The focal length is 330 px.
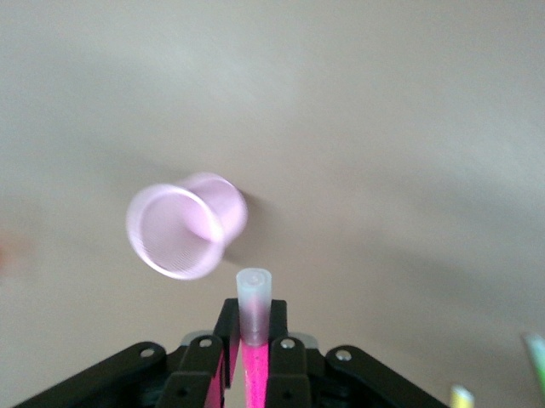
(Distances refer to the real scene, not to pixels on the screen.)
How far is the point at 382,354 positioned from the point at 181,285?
0.271 metres

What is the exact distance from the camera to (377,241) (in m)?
0.374

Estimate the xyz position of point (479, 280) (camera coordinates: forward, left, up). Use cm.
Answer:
(36.3, -22.7, -8.2)

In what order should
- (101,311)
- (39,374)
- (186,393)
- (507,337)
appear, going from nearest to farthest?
(186,393), (507,337), (101,311), (39,374)

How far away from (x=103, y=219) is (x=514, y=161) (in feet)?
1.586

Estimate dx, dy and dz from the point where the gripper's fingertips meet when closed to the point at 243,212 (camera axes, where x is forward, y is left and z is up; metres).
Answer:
(0.222, 0.026, 0.057)

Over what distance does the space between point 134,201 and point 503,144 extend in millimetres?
421

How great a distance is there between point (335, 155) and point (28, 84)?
15.26 inches

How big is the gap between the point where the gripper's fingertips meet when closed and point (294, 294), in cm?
25.1

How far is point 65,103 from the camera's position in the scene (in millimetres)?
404

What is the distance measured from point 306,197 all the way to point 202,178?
0.410 feet

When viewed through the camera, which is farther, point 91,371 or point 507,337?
point 507,337

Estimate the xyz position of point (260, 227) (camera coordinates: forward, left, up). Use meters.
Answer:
(0.396, 0.018, -0.024)

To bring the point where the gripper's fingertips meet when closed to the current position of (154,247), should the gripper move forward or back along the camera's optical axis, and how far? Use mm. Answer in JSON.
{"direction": "forward", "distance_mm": 175}

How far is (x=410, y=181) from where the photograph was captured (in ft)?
1.153

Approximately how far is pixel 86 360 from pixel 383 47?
23.06 inches

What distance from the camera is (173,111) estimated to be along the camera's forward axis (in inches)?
15.01

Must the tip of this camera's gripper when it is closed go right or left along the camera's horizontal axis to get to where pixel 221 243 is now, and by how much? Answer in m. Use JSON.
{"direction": "left", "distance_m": 0.039}

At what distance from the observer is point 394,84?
1.086 feet

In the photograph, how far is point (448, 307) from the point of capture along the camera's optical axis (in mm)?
377

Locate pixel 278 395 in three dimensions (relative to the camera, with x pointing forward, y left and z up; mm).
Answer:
(85, -1, -49)

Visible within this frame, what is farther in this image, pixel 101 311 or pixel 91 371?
pixel 101 311

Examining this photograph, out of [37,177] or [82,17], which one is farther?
[37,177]

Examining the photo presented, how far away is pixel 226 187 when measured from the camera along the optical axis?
37.5 centimetres

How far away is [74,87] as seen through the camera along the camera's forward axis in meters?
0.396

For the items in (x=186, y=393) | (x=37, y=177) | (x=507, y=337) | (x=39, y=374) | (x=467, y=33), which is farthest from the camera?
(x=39, y=374)

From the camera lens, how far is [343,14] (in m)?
0.325
